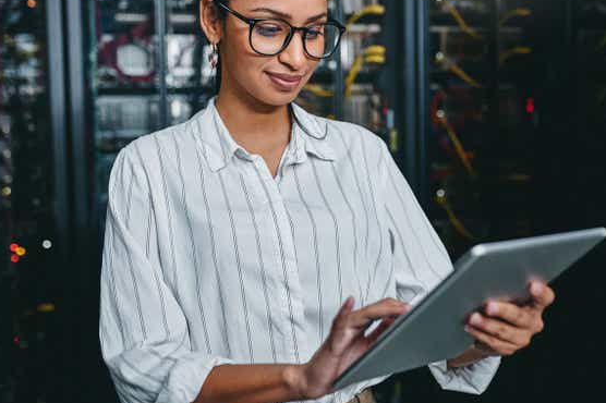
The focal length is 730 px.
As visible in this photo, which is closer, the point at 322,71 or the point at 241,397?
the point at 241,397

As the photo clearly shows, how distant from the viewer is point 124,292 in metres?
0.89

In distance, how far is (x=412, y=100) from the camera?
102 inches

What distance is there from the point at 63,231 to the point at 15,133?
366mm

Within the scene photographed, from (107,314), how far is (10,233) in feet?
5.54

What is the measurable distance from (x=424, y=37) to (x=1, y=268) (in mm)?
1645

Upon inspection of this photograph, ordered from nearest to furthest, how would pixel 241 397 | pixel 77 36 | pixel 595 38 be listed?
pixel 241 397 < pixel 77 36 < pixel 595 38

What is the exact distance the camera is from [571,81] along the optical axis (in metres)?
2.72

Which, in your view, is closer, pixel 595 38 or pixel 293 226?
pixel 293 226

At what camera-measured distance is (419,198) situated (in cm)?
263

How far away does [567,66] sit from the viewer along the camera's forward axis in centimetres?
271

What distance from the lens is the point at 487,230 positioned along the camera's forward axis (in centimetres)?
275

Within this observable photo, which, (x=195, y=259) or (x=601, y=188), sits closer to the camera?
(x=195, y=259)

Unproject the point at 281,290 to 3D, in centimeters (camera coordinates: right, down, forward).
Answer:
(-3, 11, 93)

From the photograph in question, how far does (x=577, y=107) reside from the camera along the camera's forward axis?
8.93 ft

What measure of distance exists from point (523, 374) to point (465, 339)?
2.06 m

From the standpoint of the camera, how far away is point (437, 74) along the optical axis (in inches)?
107

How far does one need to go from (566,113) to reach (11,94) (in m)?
1.99

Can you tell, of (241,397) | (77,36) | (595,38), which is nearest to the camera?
(241,397)

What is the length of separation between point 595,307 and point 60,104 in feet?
6.60

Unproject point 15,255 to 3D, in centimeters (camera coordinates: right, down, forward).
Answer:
(-95, 18, 245)

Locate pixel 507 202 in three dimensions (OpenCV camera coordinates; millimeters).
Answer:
(785, 2, 2766)

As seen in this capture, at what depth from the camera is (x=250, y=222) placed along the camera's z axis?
3.08 feet
